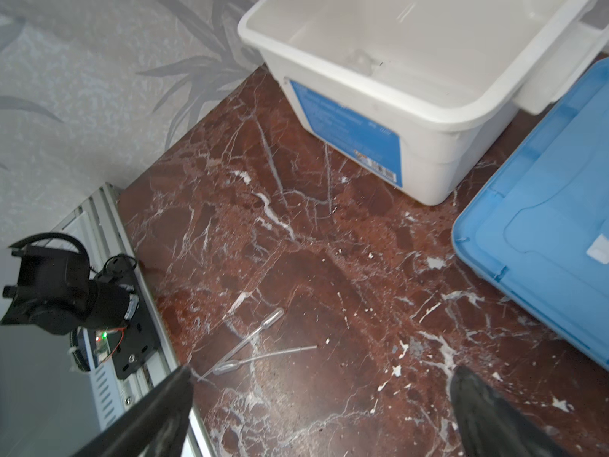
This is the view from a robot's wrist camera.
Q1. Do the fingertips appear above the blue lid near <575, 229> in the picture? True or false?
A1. False.

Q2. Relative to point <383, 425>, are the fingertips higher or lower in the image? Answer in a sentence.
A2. The fingertips are higher in the image.

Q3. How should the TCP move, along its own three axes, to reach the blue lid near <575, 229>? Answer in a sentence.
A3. The hand-frame displacement from the fingertips to the blue lid near <575, 229> is 28.1 cm to the right, 3.6 cm down and 18.4 cm forward.

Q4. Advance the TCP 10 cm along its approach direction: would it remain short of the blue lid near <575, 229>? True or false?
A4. True.

